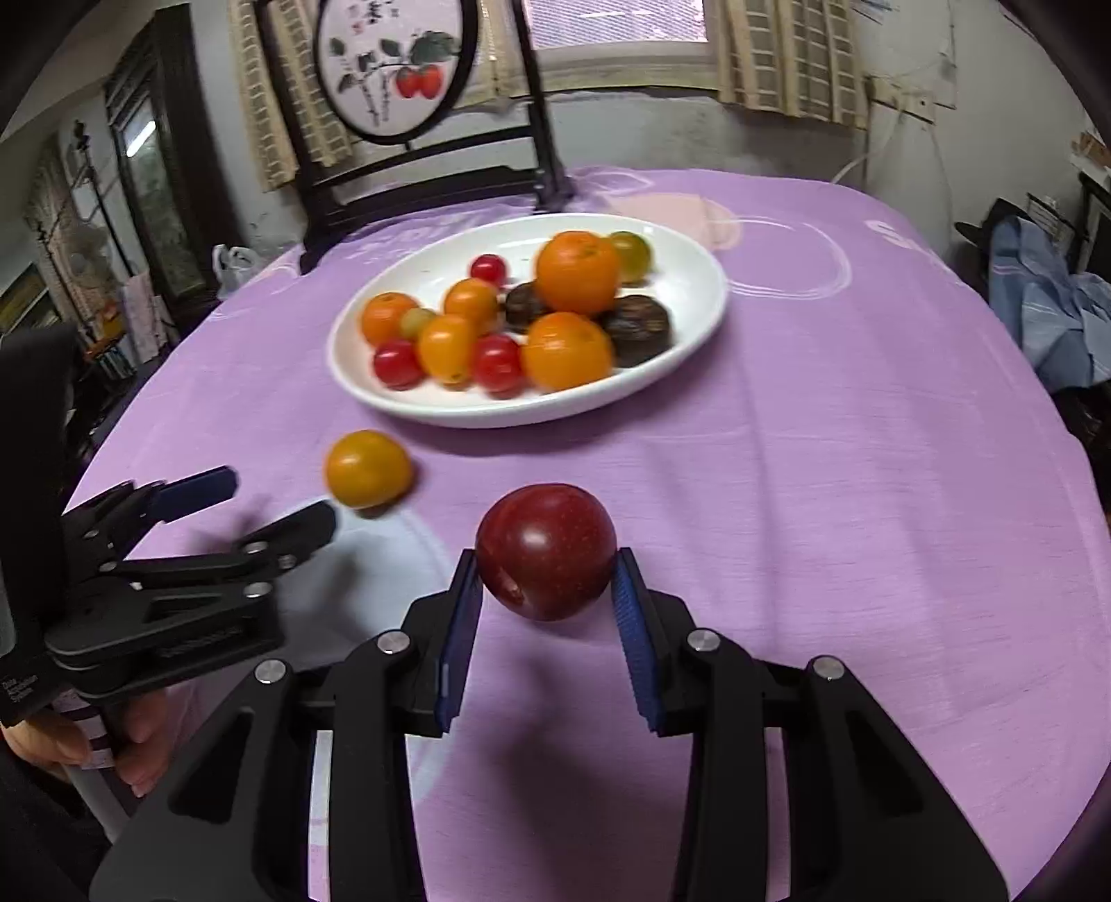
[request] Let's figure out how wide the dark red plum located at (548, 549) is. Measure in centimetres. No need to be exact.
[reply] 4 cm
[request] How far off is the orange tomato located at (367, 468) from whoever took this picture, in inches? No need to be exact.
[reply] 7 in
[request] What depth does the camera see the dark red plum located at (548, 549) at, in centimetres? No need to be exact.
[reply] 10 cm
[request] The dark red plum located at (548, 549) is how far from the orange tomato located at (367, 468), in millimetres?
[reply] 110 mm
